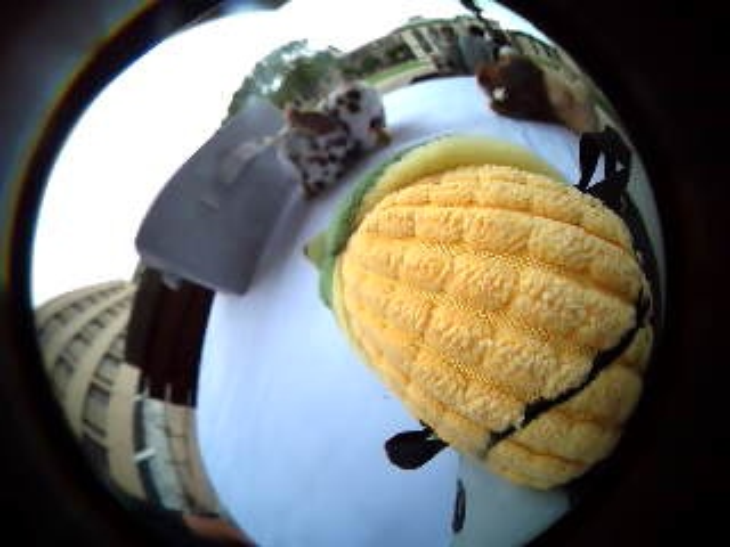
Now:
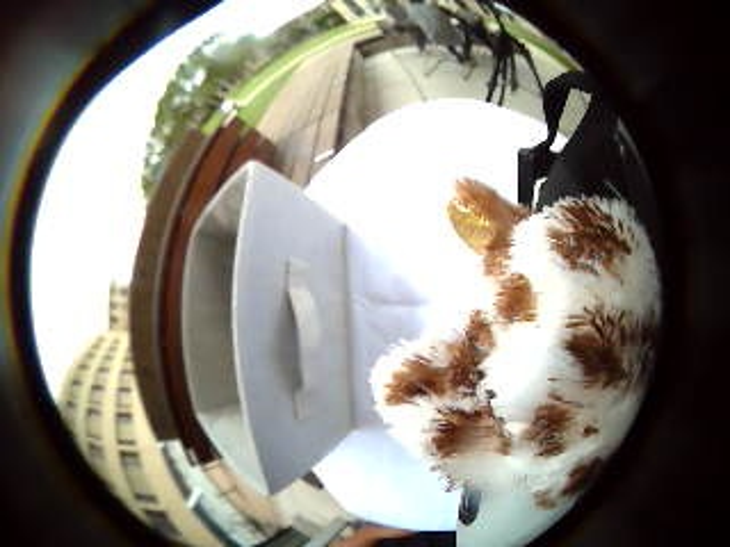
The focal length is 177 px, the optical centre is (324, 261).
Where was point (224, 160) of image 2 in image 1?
hidden
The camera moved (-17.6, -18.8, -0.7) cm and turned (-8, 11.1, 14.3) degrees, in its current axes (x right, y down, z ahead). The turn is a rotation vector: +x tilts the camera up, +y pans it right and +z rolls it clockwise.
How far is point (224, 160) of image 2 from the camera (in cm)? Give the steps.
In image 1: hidden, so can't triangulate
Estimated depth ≈ 100.6 cm
